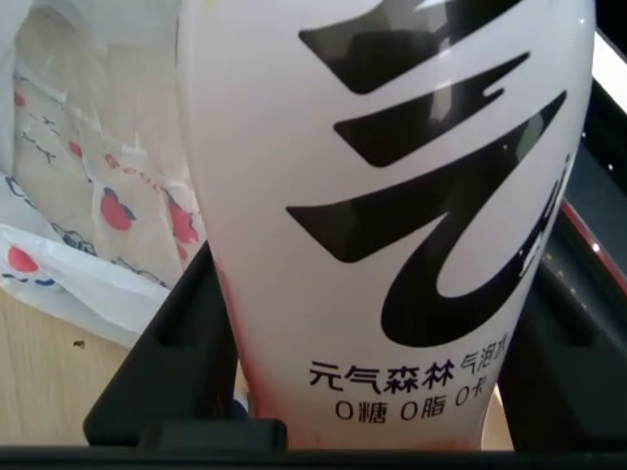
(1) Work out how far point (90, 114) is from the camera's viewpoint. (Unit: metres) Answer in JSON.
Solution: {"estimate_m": 0.320}
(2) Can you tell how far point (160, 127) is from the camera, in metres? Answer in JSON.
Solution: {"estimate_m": 0.384}
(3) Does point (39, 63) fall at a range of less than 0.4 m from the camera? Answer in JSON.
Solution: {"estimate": true}
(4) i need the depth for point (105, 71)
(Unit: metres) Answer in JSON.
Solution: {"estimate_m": 0.340}
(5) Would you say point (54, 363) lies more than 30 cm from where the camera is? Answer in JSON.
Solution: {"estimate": false}
